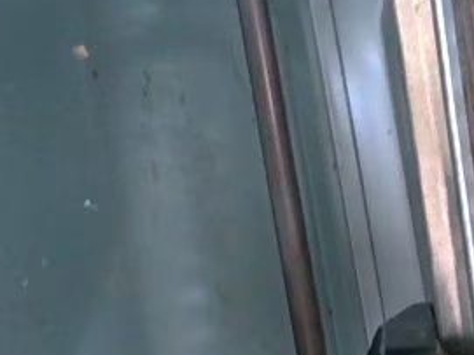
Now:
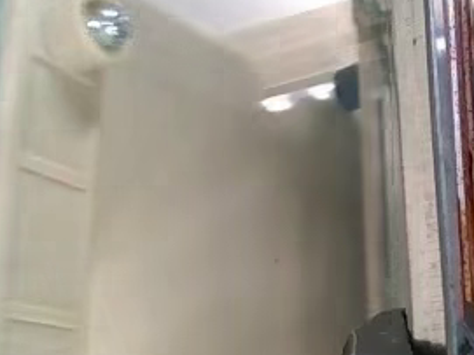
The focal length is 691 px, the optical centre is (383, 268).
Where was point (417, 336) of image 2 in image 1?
on the gripper
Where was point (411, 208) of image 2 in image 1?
moved
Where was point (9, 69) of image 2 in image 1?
out of view
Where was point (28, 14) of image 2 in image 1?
out of view
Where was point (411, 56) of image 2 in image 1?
moved
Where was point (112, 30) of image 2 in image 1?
out of view
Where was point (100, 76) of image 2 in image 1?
out of view
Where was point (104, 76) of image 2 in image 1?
out of view
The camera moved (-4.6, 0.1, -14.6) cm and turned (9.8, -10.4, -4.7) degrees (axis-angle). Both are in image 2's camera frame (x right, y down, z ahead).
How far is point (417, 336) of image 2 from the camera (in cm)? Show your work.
In image 1: it moves with the camera, so can't triangulate
Estimated depth ≈ 7.6 cm
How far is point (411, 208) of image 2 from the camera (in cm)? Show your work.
In image 1: it moved, so can't triangulate
Estimated depth ≈ 7.7 cm
